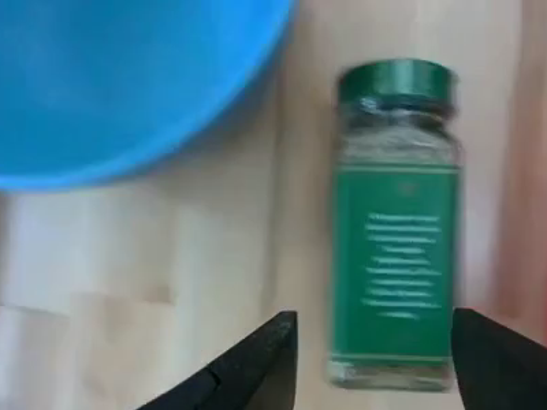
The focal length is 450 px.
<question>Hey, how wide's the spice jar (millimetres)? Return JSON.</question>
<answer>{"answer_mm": 39}</answer>
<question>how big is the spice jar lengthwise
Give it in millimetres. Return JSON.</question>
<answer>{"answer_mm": 104}</answer>
